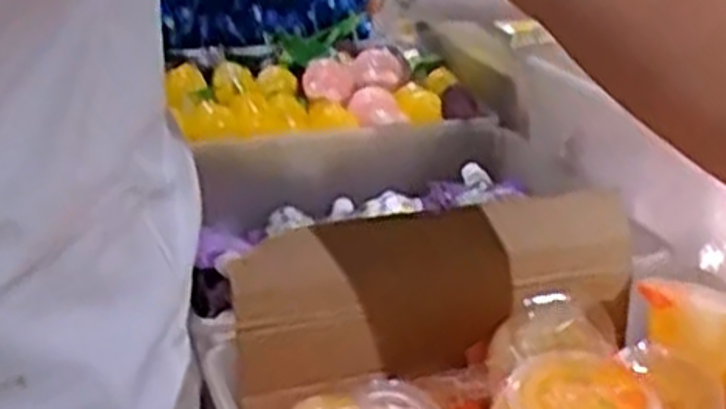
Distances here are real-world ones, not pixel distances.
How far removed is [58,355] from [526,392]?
214mm

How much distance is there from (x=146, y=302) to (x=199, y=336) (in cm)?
4.0

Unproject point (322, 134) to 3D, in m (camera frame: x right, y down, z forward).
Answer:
(-0.030, -0.053, 0.844)

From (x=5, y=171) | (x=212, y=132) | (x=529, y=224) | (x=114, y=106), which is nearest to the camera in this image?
(x=5, y=171)

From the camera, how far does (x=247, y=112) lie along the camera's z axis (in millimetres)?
872

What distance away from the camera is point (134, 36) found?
0.49 m

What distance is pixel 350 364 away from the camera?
0.58 meters

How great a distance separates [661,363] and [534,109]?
0.36 metres

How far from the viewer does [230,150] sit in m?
0.83

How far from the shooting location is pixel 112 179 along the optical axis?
0.51 m

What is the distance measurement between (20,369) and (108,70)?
13.5 cm

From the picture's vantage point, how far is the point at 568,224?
1.909ft

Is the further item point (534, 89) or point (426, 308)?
point (534, 89)

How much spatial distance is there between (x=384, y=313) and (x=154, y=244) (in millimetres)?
144

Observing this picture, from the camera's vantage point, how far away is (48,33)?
1.534 feet

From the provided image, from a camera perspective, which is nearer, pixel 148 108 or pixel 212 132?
pixel 148 108

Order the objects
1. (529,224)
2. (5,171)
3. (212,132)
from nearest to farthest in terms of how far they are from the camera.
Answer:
(5,171) < (529,224) < (212,132)

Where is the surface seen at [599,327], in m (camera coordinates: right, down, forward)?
(0.129, 0.067, 0.586)

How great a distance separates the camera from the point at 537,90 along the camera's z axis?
33.12 inches

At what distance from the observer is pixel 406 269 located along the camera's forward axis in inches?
23.75

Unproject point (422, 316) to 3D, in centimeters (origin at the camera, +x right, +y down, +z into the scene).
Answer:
(3.4, 6.4, 62.0)

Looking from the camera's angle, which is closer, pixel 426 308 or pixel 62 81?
pixel 62 81

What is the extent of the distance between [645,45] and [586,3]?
28 millimetres
